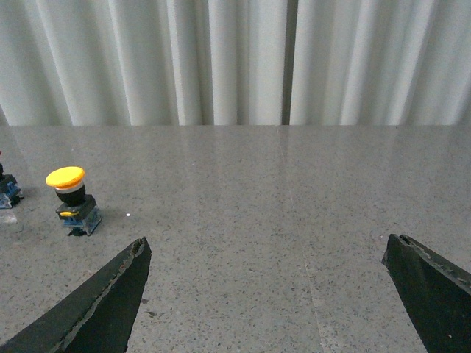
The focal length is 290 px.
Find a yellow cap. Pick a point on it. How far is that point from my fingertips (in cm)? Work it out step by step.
Where the fingertips would meet: at (259, 245), depth ≈ 10.0 cm
Yellow cap: at (68, 176), depth ≈ 31.4 cm
Forward = object depth - fingertip depth = 31.4 - 10.0 = 21.4 cm
Right of the fingertips ≈ -18.9 cm
Down from the fingertips ≈ -2.6 cm
Total distance = √(forward² + right² + down²) = √(21.4² + (-18.9)² + (-2.6)²) = 28.7 cm
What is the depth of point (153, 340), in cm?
23.5
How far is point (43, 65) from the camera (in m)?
0.67
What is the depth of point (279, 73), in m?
0.63
